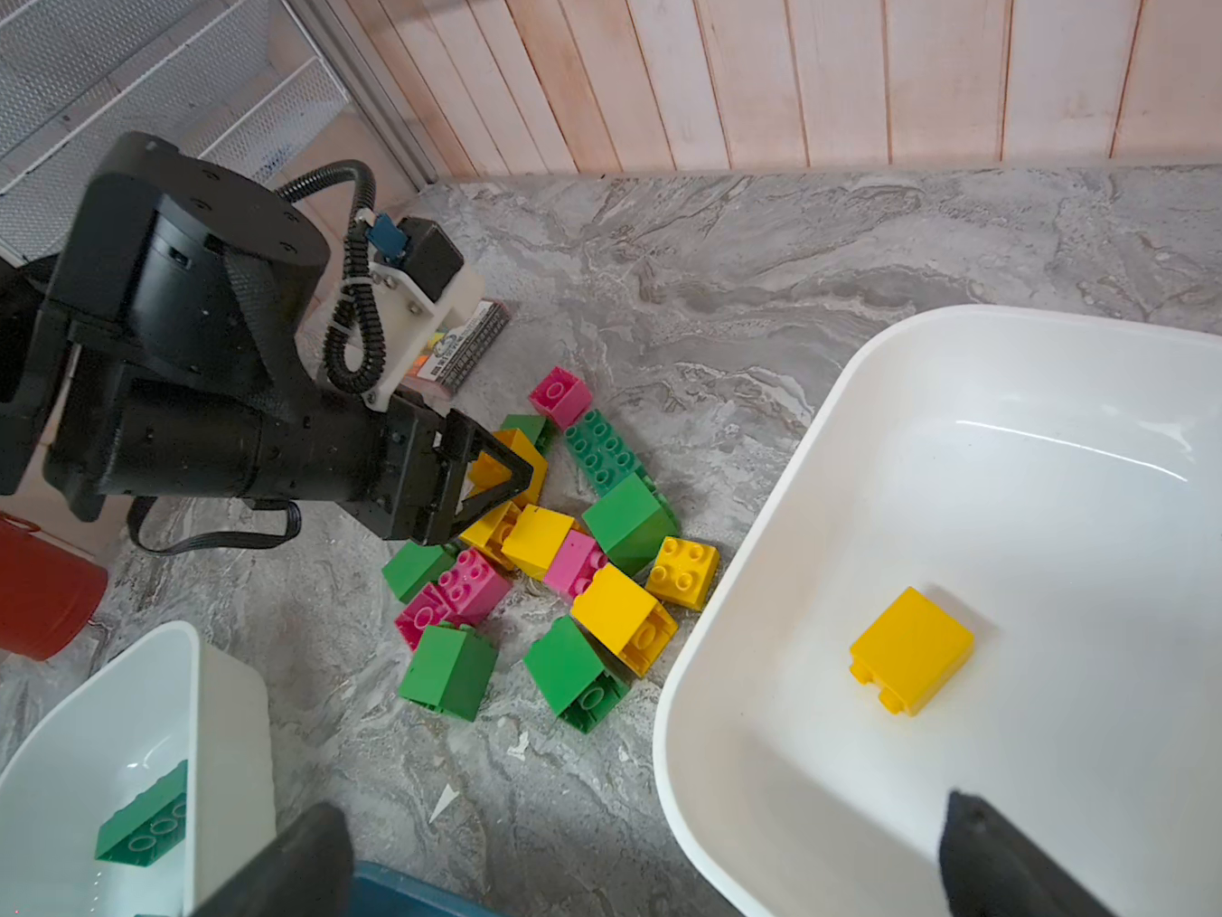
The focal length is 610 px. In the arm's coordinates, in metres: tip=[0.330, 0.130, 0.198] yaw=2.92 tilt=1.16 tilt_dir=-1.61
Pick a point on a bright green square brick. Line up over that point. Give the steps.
Bright green square brick: at (455, 659)
Going straight down, the gripper lands at: (794, 906)
Offset right in the picture ≈ -0.170 m
Offset up in the picture ≈ 0.113 m
Picture right, in the arm's axes = (cos(yaw), sin(yaw)) = (cos(2.92), sin(2.92)) = (-0.976, 0.220)
Picture up, in the arm's axes = (-sin(yaw), cos(yaw)) = (-0.220, -0.976)
Move = offset right × picture right + offset up × picture up = -0.170 × (-0.976, 0.220) + 0.113 × (-0.220, -0.976) = (0.141, -0.148) m
Goal = tip + move = (0.330, 0.130) + (0.141, -0.148) = (0.471, -0.018) m
Length of the move = √(0.141² + (-0.148)²) = 0.204 m
Lined up to begin with (within 0.02 m)? 0.204 ≥ 0.02, so no
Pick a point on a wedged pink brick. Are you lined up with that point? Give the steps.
Wedged pink brick: at (473, 587)
Going straight down, the gripper lands at: (794, 906)
Offset right in the picture ≈ -0.172 m
Offset up in the picture ≈ 0.159 m
Picture right, in the arm's axes = (cos(yaw), sin(yaw)) = (cos(2.92), sin(2.92)) = (-0.976, 0.220)
Picture up, in the arm's axes = (-sin(yaw), cos(yaw)) = (-0.220, -0.976)
Move = offset right × picture right + offset up × picture up = -0.172 × (-0.976, 0.220) + 0.159 × (-0.220, -0.976) = (0.133, -0.193) m
Goal = tip + move = (0.330, 0.130) + (0.133, -0.193) = (0.463, -0.063) m
Length of the move = √(0.133² + (-0.193)²) = 0.234 m
Lined up (within 0.02 m)? 0.234 ≥ 0.02, so no
